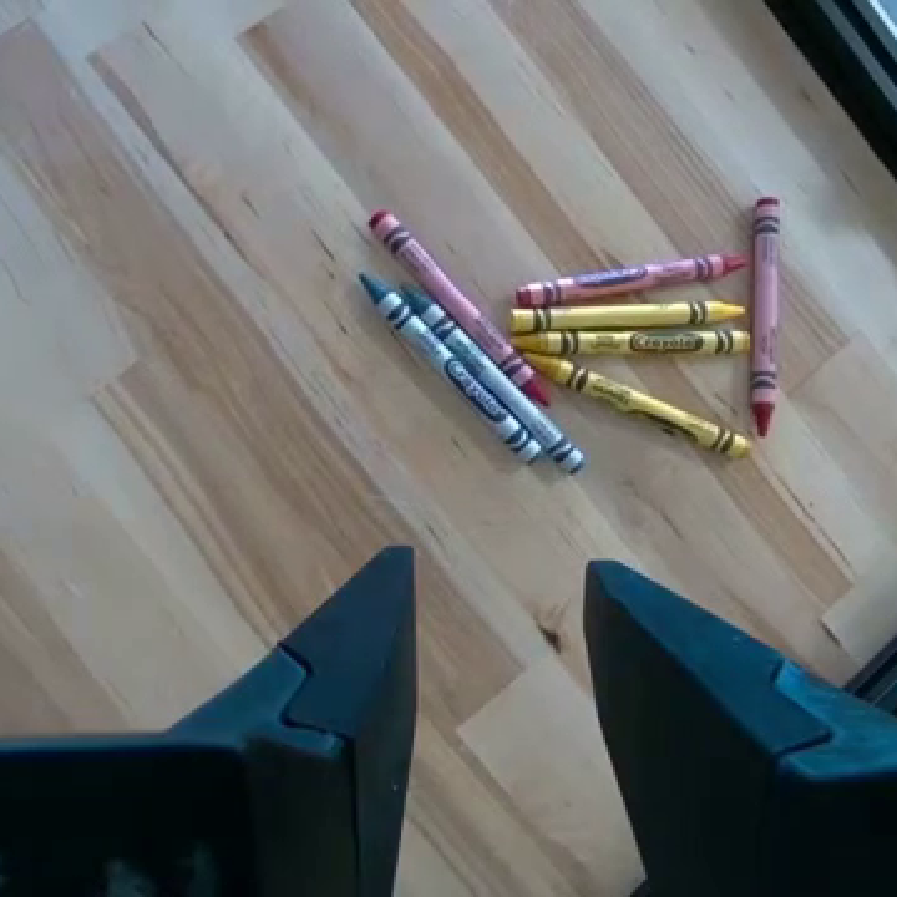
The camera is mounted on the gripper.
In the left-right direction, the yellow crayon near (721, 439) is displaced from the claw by 9.2 cm right.
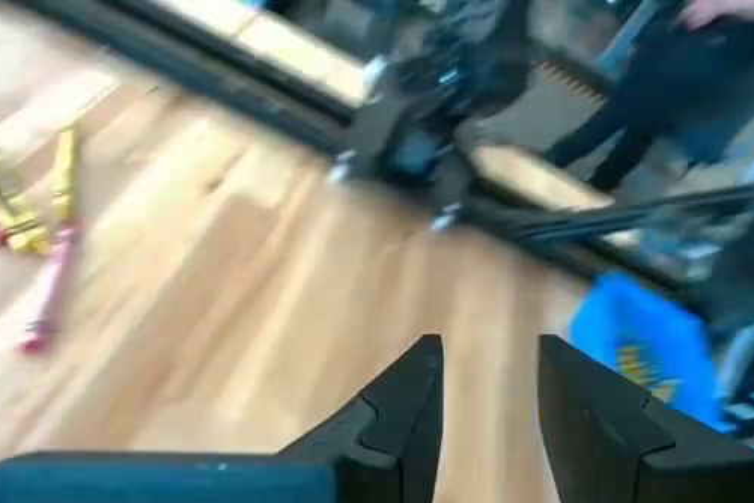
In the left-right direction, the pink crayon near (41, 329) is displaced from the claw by 23.5 cm left.
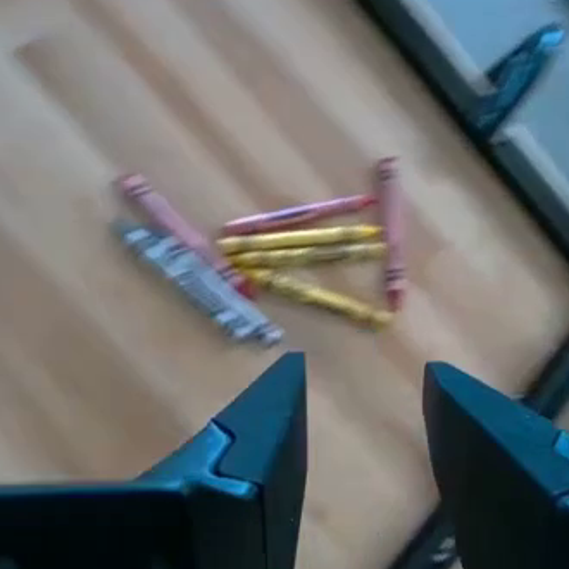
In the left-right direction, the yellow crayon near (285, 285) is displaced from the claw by 3.4 cm left.
